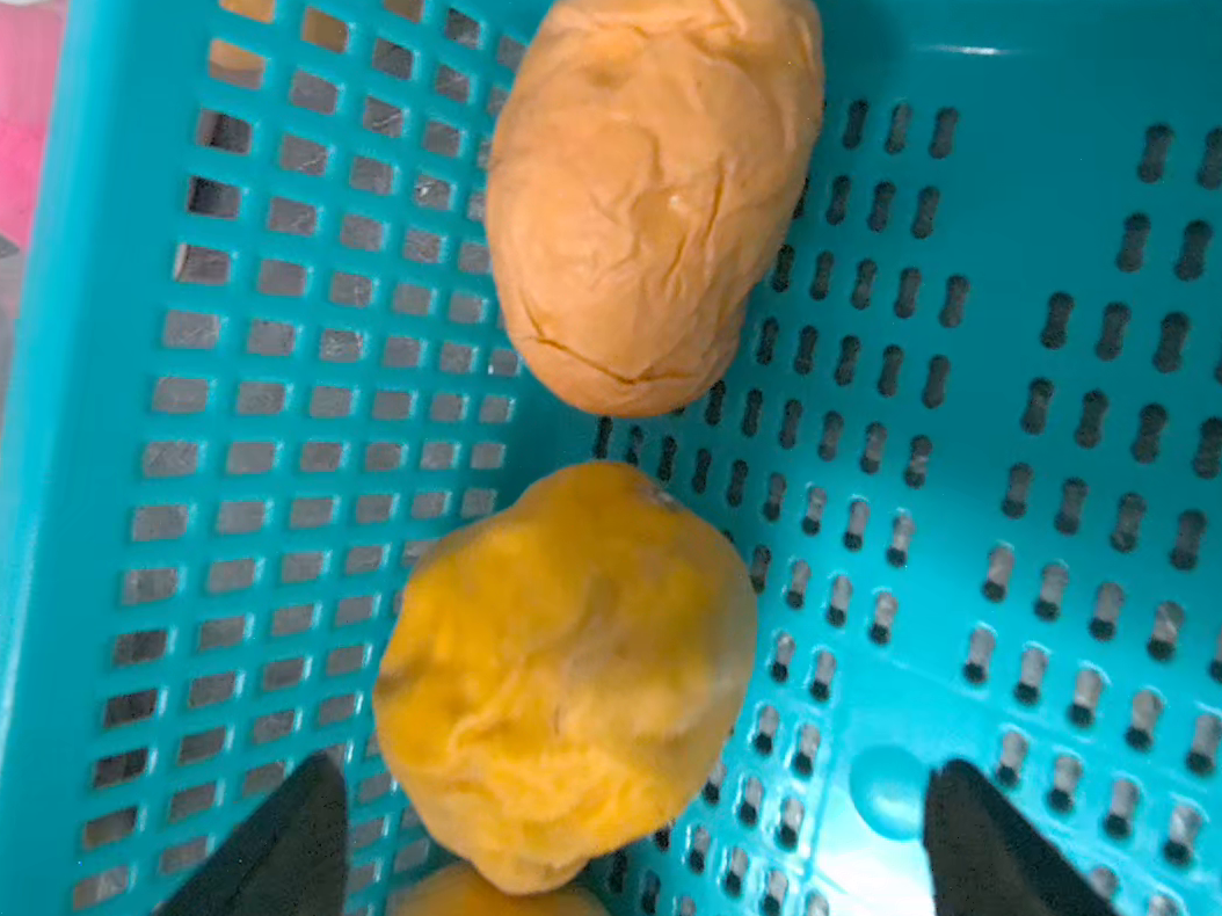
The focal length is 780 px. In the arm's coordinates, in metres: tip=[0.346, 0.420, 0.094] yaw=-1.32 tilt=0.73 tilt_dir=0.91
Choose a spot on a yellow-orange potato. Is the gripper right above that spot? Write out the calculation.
Yellow-orange potato: pixel (561, 674)
Where the gripper would land: (827, 646)
Offset right in the image ≈ -0.029 m
Offset up in the image ≈ 0.004 m
Image right, in the arm's axes = (cos(yaw), sin(yaw)) = (cos(-1.32), sin(-1.32)) = (0.248, -0.969)
Image up, in the arm's axes = (-sin(yaw), cos(yaw)) = (0.969, 0.248)
Move = offset right × image right + offset up × image up = -0.029 × (0.248, -0.969) + 0.004 × (0.969, 0.248) = (-0.003, 0.029) m
New position = tip + move = (0.346, 0.420) + (-0.003, 0.029) = (0.343, 0.449) m
Distance to move = √((-0.003)² + 0.029²) = 0.029 m
Lined up (within 0.02 m)? 0.029 ≥ 0.02, so no
